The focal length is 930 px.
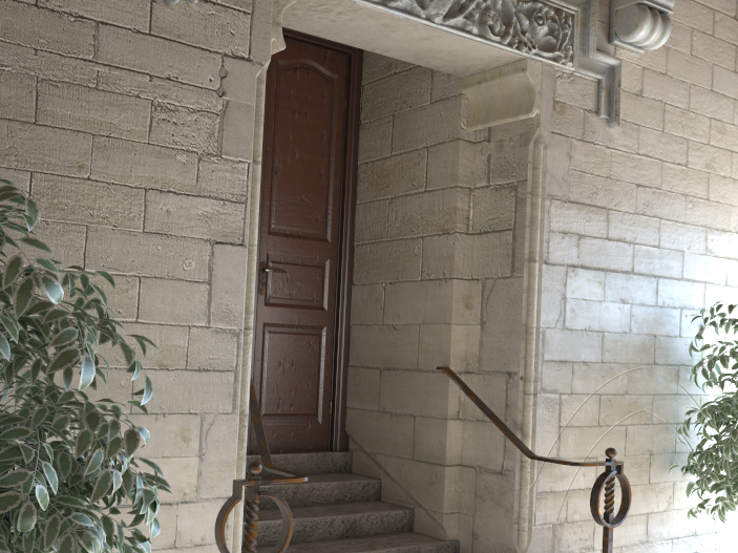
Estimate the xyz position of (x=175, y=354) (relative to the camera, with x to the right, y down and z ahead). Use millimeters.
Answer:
(-595, 240, 2863)

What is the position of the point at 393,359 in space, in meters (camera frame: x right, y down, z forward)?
(0.11, 0.39, 4.36)

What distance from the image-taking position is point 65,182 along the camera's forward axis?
2.69 meters

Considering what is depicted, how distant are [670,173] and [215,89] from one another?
234 centimetres

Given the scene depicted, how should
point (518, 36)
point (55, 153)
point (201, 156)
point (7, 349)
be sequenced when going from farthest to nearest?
point (518, 36), point (201, 156), point (55, 153), point (7, 349)

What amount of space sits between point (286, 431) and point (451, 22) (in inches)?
81.0

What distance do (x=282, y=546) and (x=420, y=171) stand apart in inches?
83.7

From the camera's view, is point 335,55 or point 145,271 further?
point 335,55

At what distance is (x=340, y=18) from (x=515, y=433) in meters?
1.78

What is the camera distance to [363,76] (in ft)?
15.6

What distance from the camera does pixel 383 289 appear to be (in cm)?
446

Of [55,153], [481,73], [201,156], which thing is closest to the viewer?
[55,153]

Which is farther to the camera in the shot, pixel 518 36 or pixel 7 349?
pixel 518 36

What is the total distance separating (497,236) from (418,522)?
1329mm

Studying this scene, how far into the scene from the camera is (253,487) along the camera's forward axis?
265 cm

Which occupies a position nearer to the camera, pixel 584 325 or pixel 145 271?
pixel 145 271

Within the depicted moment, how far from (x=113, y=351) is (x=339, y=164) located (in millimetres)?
2188

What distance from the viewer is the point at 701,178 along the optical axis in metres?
4.50

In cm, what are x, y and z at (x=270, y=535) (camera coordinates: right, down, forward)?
(-40, 105, 374)

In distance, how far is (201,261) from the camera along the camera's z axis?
293 cm

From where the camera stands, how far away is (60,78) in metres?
2.69

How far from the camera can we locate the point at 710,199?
453 centimetres

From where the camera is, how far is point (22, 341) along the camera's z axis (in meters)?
1.96
